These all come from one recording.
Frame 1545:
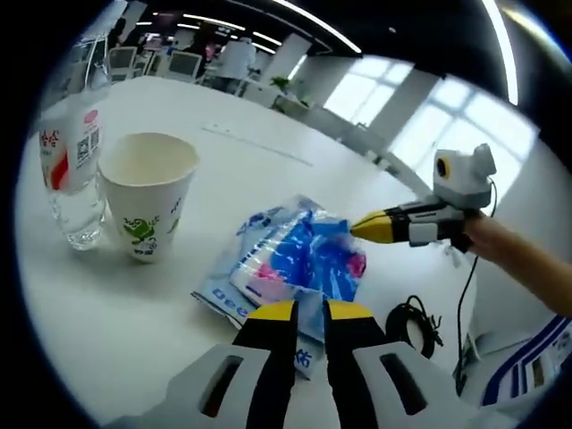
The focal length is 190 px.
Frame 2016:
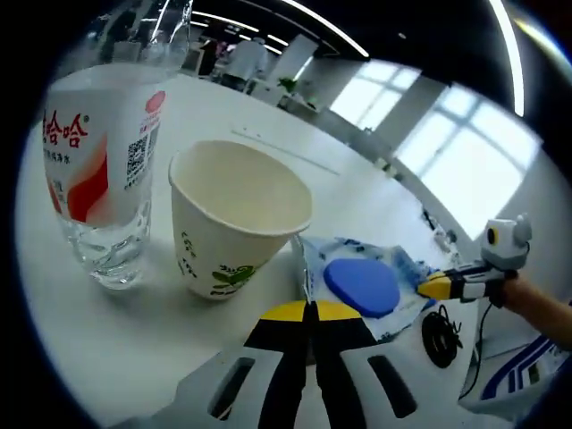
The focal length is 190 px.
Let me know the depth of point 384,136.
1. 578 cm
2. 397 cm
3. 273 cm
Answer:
3. 273 cm
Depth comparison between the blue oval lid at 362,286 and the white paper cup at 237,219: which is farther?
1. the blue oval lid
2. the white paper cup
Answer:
1. the blue oval lid
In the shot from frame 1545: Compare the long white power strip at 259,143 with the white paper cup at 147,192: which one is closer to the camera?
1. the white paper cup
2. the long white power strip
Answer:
1. the white paper cup
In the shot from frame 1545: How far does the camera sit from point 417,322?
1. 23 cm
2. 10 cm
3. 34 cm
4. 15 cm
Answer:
1. 23 cm
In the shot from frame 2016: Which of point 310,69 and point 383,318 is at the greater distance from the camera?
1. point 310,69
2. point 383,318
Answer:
1. point 310,69
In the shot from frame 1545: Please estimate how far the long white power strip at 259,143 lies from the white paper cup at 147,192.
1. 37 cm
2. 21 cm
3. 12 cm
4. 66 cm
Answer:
1. 37 cm
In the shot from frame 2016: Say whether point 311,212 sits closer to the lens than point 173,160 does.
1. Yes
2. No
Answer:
2. No
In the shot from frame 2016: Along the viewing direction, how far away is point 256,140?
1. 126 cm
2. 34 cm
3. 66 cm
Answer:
2. 34 cm
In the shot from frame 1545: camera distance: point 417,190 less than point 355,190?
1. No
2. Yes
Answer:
1. No
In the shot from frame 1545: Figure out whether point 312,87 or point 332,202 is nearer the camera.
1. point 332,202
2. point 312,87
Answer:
1. point 332,202
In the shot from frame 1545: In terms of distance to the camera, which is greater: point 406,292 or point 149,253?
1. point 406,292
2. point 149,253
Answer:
1. point 406,292
